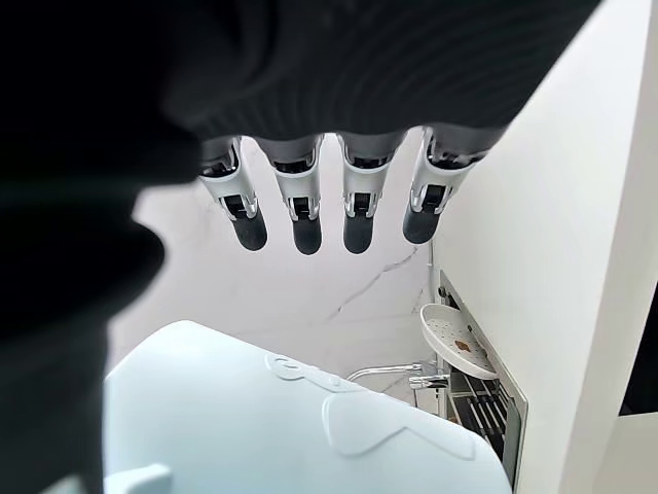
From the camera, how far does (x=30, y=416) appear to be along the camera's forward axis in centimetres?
6.2

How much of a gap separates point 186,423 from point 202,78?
104 mm

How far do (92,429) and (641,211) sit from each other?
1.194 feet

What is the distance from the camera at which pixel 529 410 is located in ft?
1.323

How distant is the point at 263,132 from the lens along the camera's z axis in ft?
0.230

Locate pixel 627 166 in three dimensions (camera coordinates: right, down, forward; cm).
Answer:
(23.9, -7.4, 24.4)

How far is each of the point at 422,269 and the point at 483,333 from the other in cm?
37.7

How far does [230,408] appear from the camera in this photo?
0.374 ft

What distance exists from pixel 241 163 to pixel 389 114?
2.74 inches

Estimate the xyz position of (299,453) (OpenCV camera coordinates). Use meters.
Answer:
(-0.005, 0.062, 0.107)

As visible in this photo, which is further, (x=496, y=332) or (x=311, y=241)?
(x=496, y=332)

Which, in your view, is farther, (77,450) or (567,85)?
(567,85)

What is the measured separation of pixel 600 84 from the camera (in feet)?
0.804

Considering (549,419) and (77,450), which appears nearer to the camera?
(77,450)

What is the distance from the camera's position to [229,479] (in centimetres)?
10.0

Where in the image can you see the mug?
[279,422]

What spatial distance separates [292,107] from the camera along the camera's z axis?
6.2 centimetres

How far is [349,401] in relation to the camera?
0.404 ft
